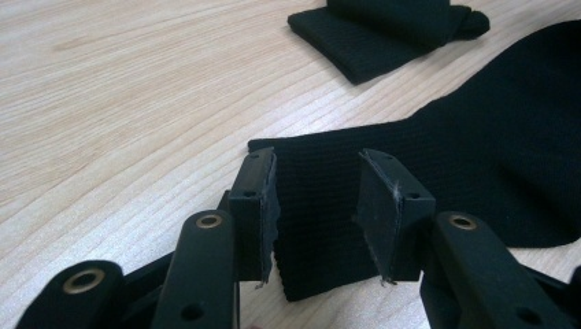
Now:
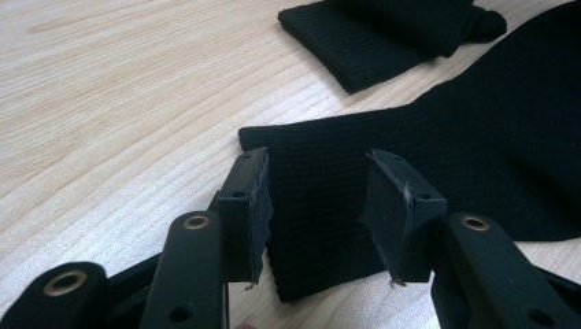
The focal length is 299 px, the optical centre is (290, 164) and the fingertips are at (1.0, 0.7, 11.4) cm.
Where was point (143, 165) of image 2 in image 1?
[159, 173]
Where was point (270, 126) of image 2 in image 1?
[277, 138]
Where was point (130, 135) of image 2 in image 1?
[147, 145]
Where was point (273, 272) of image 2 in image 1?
[280, 274]
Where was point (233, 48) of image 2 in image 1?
[243, 65]
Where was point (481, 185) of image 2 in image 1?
[475, 194]
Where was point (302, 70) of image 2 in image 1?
[307, 86]
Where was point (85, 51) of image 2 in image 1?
[106, 67]
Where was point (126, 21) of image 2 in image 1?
[143, 40]
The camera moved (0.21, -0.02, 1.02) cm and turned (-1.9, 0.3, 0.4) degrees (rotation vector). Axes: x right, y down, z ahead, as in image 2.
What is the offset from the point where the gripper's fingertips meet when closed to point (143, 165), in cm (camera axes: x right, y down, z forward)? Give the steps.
In image 1: (159, 173)
Lens distortion: small
Corrected for the turn = (159, 173) rotated by (1.9, -0.3, -0.4) degrees = (157, 164)
Shift in x = 157 - 143 = 14 px
Pixels from centre = 157 - 290 = -133 px
Depth = (focal length * move right - pixels from centre * move ahead) / shift = (299 * 0.21 - (-133) * 1.02) / 14 = (62.79 - (-135.66)) / 14 = 198.45 / 14 = 14.2 cm
Right of the camera = (x - centre x) * depth / focal length = (143 - 290) * 14.2 / 299 = -7.0 cm
Down from the camera = (y - centre y) * depth / focal length = (165 - 164) * 14.2 / 299 = 0.0 cm
Offset = (right, down, depth) - fingertips = (-7.0, 0.0, 14.2) - (1.0, 0.7, 11.4) = (-8.0, -0.7, 2.8) cm
Would the fingertips close on that exact spot? no
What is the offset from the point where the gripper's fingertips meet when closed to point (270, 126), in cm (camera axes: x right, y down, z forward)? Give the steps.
In image 1: (277, 138)
Lens distortion: small
Corrected for the turn = (277, 138) rotated by (1.9, -0.3, -0.4) degrees = (275, 128)
Shift in x = 275 - 270 = 5 px, too small to triangulate
Depth ~ 14.6 cm
Right of the camera = (x - centre x) * depth / focal length = (270 - 290) * 14.6 / 299 = -1.0 cm
Down from the camera = (y - centre y) * depth / focal length = (126 - 164) * 14.6 / 299 = -1.9 cm
Offset = (right, down, depth) - fingertips = (-1.0, -1.9, 14.6) - (1.0, 0.7, 11.4) = (-2.0, -2.6, 3.2) cm
Would the fingertips close on that exact spot? no
